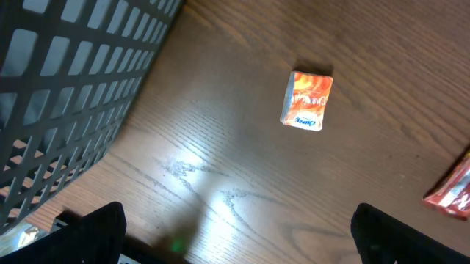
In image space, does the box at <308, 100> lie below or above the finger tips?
In the 2D image, the box at <308, 100> is above the finger tips.
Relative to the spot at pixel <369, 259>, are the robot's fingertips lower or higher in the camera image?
In the camera image, the robot's fingertips appear higher than the spot at pixel <369, 259>.
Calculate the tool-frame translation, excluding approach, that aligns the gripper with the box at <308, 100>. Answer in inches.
Shift 3.7 in right and 1.2 in down.
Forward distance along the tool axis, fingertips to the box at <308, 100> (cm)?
The box at <308, 100>: 23.4 cm.
